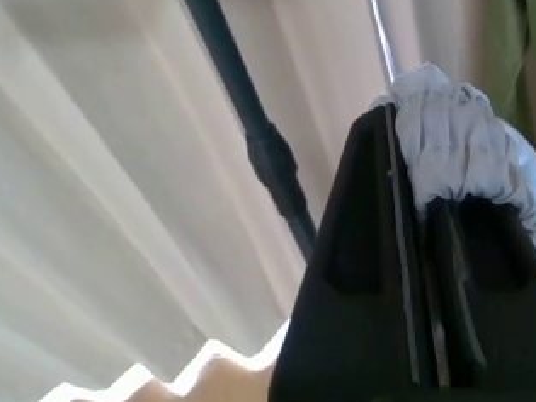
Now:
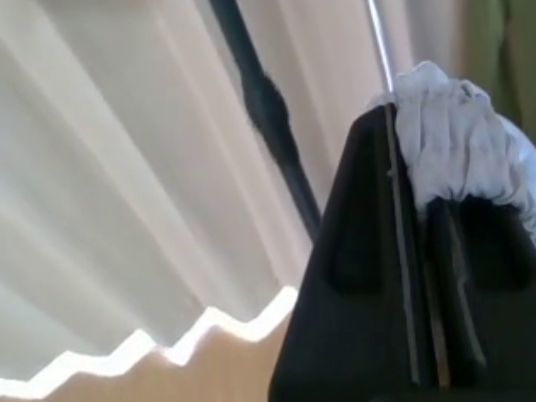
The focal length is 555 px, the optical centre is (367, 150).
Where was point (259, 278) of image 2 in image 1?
[263, 312]
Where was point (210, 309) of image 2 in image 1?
[212, 341]
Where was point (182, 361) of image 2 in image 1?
[184, 392]
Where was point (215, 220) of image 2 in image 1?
[216, 252]
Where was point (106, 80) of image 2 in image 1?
[99, 112]
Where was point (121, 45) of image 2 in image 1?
[115, 76]
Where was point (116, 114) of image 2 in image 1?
[111, 147]
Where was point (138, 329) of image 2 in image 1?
[137, 362]
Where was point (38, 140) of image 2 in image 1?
[29, 173]
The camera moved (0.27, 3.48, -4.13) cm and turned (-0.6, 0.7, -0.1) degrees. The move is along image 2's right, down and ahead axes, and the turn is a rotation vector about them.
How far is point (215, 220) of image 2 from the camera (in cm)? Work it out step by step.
Match in image 1: (216, 252)
Lens distortion: small
Corrected for the turn = (216, 252) rotated by (0.6, -0.7, 0.1) degrees = (209, 246)
Disparity in y = 246 - 220 = 26 px
Pixels from centre = 246 - 150 = 96 px
Depth = (focal length · move down - pixels from centre · move ahead) / disparity = (555 · 3.48 - 96 · (-4.13)) / 26 = (1931.4 - (-396.48)) / 26 = 2327.88 / 26 = 89.5 cm
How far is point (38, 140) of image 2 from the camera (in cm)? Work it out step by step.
Match in image 1: (29, 173)
Lens distortion: small
Corrected for the turn = (29, 173) rotated by (0.6, -0.7, 0.1) degrees = (20, 167)
Disparity in y = 167 - 140 = 27 px
Pixels from centre = 167 - 150 = 17 px
Depth = (focal length · move down - pixels from centre · move ahead) / disparity = (555 · 3.48 - 17 · (-4.13)) / 27 = (1931.4 - (-70.21)) / 27 = 2001.61 / 27 = 74.1 cm
